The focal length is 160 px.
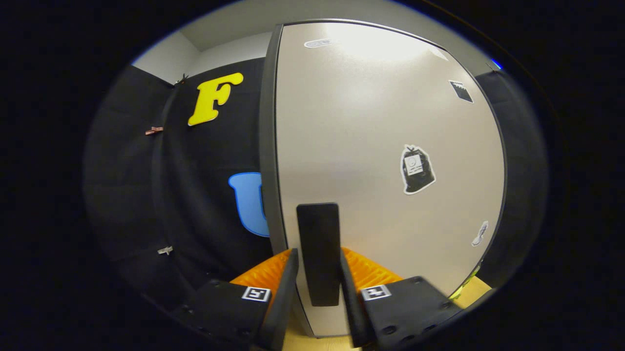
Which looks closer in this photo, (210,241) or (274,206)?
(274,206)

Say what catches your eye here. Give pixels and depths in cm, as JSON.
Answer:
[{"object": "shoe cabinet door", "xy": [381, 146], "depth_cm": 14.6}, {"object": "black upright handle", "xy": [318, 243], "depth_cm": 12.3}, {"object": "black bag", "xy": [416, 169], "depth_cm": 14.7}]

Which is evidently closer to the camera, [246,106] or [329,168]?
[329,168]

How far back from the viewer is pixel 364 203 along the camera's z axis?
0.150 meters

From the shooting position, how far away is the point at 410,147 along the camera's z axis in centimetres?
14.5

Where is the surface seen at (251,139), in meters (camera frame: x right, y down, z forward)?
(-0.271, -0.205, 0.616)

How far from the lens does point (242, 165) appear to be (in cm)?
60.9

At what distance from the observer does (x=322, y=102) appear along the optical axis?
0.470 ft

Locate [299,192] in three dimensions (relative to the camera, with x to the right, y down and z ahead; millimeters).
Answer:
(-16, 12, 148)

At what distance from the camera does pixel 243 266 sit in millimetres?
597

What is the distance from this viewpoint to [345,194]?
0.149 m

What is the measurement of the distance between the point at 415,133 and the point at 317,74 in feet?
0.436

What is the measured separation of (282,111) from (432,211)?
0.211 meters

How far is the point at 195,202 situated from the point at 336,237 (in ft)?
2.298

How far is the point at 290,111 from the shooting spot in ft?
0.473

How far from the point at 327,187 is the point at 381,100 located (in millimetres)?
123

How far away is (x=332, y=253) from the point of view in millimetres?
122
